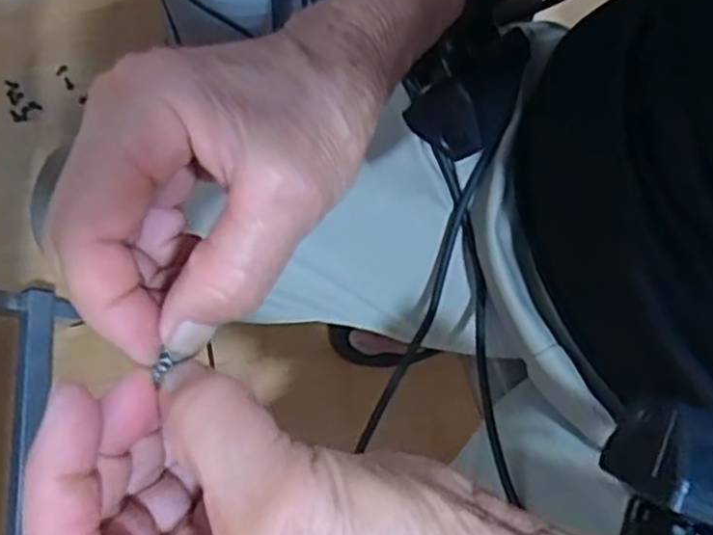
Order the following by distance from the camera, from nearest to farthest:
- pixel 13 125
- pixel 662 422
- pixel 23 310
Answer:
pixel 662 422, pixel 23 310, pixel 13 125

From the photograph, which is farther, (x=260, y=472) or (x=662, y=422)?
(x=662, y=422)

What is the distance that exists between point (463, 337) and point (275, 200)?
269mm

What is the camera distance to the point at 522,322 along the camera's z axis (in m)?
0.370

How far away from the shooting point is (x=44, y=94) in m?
0.912

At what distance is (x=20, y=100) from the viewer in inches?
35.54

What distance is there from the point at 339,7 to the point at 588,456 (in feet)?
0.843

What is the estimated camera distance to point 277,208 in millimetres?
187

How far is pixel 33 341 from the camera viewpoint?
731 mm

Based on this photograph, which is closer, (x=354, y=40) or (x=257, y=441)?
(x=257, y=441)

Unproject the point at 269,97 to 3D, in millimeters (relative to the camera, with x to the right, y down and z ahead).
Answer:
(-24, -47, 190)

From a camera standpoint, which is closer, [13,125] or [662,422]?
[662,422]

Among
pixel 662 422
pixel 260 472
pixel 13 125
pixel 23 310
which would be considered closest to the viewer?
pixel 260 472

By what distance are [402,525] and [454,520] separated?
0.62 inches

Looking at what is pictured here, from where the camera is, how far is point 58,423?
172 millimetres

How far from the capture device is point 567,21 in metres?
0.408

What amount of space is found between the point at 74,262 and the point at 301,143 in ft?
0.220

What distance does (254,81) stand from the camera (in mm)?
190

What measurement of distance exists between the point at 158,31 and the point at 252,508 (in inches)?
37.51

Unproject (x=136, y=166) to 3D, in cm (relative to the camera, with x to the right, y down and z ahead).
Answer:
(-5.7, -2.7, 17.9)

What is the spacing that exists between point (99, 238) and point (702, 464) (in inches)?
6.72

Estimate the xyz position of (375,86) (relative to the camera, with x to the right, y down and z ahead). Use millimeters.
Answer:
(6, -57, 214)

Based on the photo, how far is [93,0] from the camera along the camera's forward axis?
97.4 centimetres
